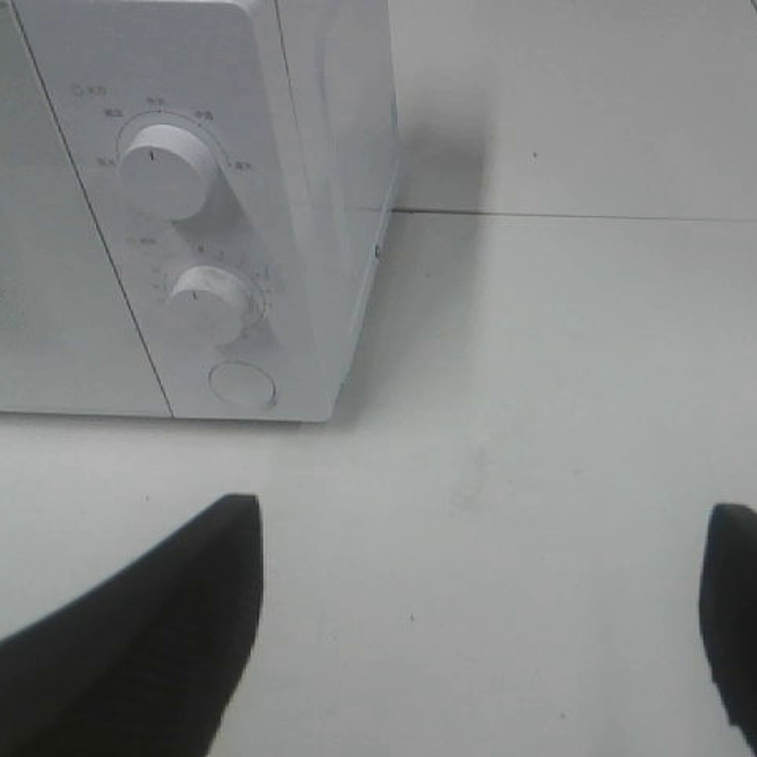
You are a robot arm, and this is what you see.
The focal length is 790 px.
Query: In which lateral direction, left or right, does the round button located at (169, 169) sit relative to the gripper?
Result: left
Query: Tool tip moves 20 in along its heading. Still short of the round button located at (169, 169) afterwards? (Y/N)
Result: N
